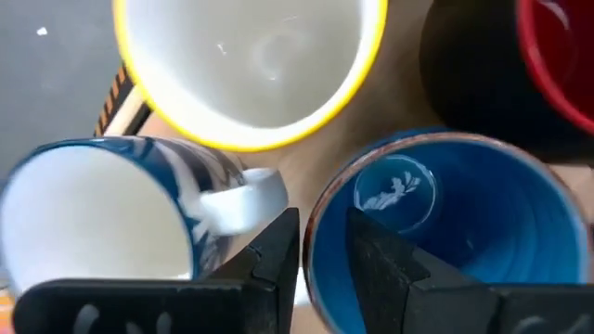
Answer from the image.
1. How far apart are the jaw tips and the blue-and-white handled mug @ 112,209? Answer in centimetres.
about 7.8 centimeters
